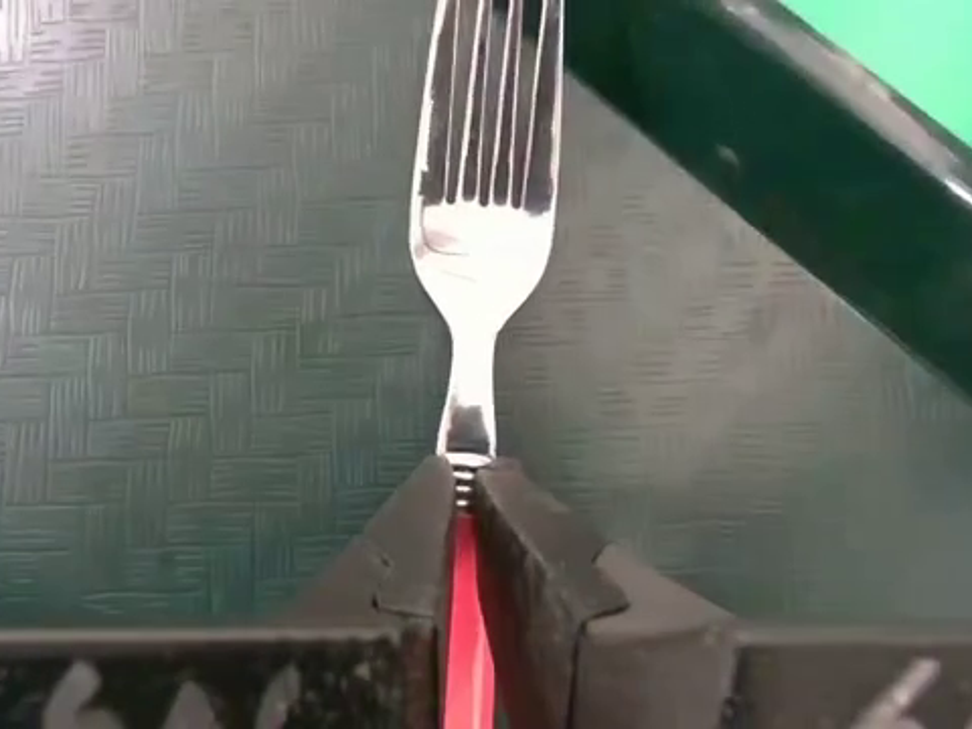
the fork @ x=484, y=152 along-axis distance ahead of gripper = 0.034 meters
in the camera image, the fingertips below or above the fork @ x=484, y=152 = Below
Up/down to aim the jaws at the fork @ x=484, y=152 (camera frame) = Up
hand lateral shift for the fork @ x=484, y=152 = 0.005 meters to the right
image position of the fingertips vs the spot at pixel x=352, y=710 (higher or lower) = Higher
